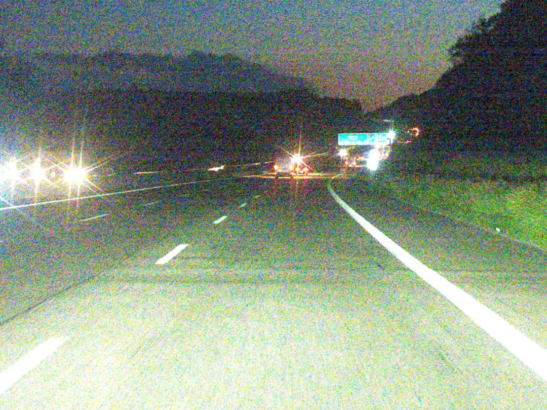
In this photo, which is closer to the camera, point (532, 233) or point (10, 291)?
point (10, 291)

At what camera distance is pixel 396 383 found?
470 inches

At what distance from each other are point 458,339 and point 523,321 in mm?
2093

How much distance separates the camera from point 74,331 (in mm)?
15375

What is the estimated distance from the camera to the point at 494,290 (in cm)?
2089

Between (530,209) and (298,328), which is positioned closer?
(298,328)

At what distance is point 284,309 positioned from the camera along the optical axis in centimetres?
1782

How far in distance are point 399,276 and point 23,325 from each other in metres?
8.85

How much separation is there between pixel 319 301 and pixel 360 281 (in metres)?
3.76

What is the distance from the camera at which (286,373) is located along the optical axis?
12.5 meters

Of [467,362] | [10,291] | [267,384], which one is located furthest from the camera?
[10,291]

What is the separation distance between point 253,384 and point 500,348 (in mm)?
3223

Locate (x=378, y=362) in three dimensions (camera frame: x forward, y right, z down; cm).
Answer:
(1321, 82, 122)

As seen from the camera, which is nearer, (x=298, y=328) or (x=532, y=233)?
(x=298, y=328)

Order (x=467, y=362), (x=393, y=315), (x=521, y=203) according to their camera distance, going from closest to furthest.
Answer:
(x=467, y=362), (x=393, y=315), (x=521, y=203)

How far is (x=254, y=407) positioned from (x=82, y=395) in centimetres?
120

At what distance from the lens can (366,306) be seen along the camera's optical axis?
60.6 ft

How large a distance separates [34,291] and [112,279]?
7.80ft

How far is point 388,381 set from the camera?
12.0 m

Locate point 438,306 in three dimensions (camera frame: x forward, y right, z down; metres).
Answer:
(18.40, 1.79, 1.10)

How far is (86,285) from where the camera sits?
2096 cm

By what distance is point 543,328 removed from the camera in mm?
16162

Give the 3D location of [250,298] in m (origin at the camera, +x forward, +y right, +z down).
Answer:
(19.14, -0.26, 1.05)
